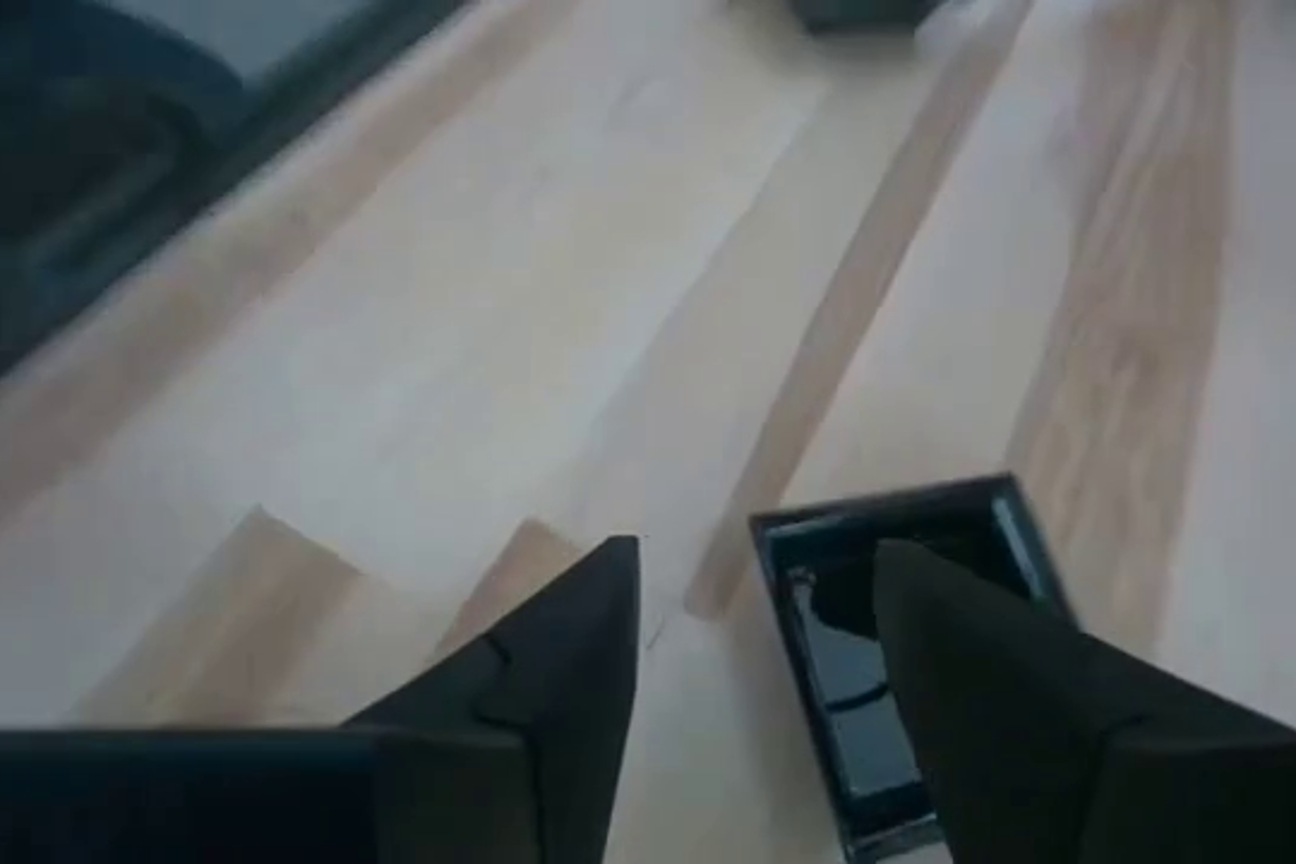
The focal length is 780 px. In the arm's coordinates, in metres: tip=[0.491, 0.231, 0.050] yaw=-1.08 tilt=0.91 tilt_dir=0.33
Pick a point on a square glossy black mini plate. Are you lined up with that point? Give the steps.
Square glossy black mini plate: at (963, 517)
Going straight down, the gripper lands at: (684, 662)
Gap right in the picture ≈ 0.058 m
Gap up in the picture ≈ 0.030 m
Picture right, in the arm's axes = (cos(yaw), sin(yaw)) = (cos(-1.08), sin(-1.08)) = (0.471, -0.882)
Picture up, in the arm's axes = (-sin(yaw), cos(yaw)) = (0.882, 0.471)
Move = gap right · picture right + gap up · picture up = 0.058 · (0.471, -0.882) + 0.030 · (0.882, 0.471) = (0.054, -0.037) m
Target = tip + move = (0.491, 0.231) + (0.054, -0.037) = (0.545, 0.194) m
Length of the move = √(0.054² + (-0.037)²) = 0.065 m
Lined up (within 0.02 m)? 0.065 ≥ 0.02, so no
